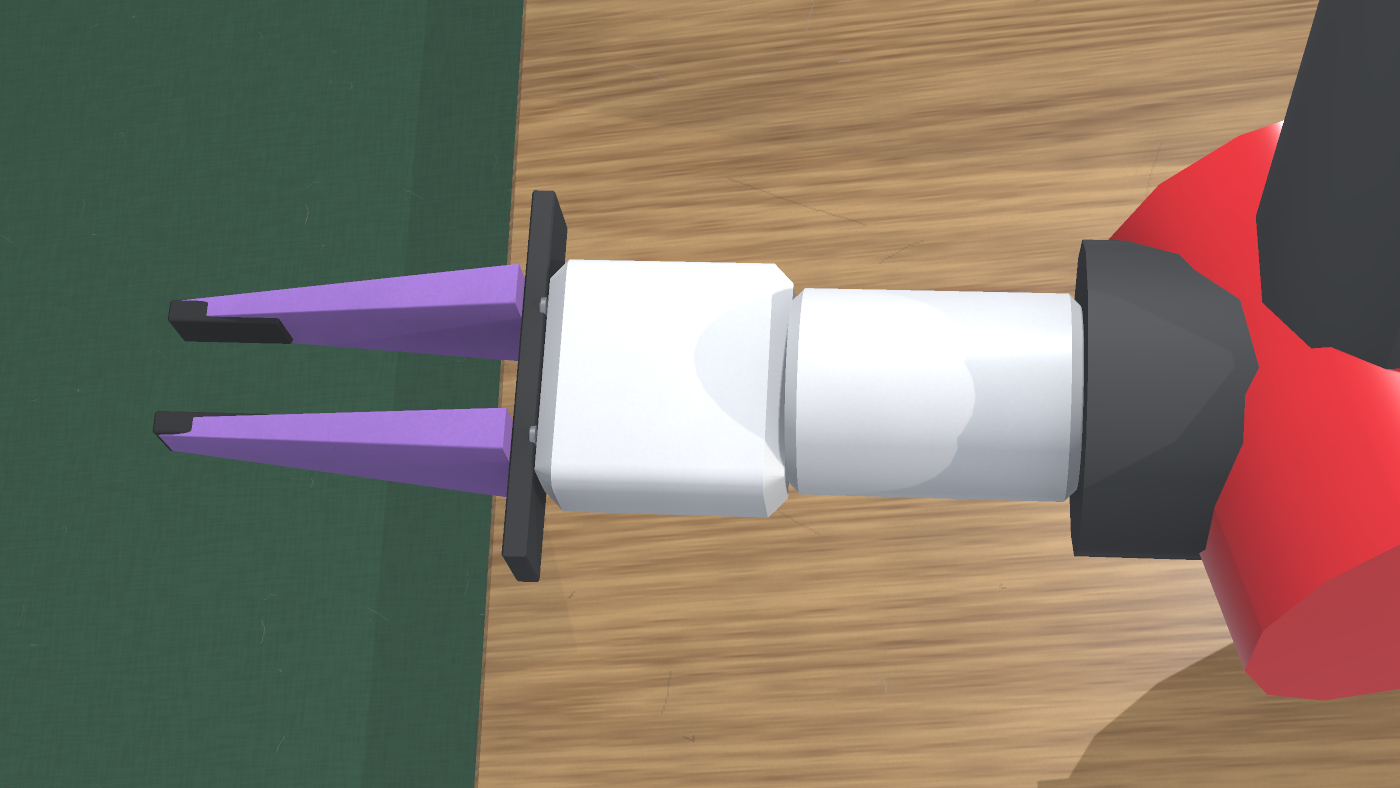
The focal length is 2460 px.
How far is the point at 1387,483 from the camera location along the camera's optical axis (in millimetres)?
538

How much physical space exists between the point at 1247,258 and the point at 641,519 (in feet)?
0.939

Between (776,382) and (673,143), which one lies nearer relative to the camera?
(776,382)

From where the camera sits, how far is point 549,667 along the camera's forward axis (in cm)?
79.3

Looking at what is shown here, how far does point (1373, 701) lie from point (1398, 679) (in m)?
0.119

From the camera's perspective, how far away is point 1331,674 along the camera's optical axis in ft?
1.954

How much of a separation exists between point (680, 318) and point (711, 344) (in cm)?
1.0

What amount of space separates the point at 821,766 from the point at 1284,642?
0.722ft

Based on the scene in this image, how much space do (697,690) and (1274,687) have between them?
0.762 feet

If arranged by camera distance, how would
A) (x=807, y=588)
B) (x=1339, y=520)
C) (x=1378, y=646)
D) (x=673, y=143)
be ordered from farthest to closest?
1. (x=673, y=143)
2. (x=807, y=588)
3. (x=1378, y=646)
4. (x=1339, y=520)

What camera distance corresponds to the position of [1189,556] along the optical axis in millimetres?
599

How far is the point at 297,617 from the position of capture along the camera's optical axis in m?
1.683

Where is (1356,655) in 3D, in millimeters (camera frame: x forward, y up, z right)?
(588, -63, 157)

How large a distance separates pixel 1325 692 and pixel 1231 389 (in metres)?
0.091

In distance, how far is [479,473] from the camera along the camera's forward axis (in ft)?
2.016

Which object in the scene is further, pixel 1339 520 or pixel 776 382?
pixel 776 382

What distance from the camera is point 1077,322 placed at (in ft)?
1.939

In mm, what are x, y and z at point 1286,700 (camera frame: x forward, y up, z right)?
(732, -91, 175)

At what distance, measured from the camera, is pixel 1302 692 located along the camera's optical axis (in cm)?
60.2

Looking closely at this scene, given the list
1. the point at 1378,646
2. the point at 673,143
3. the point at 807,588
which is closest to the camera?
the point at 1378,646

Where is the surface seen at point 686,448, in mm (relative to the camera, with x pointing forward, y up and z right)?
(596, -13, -3)

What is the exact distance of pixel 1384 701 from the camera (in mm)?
725
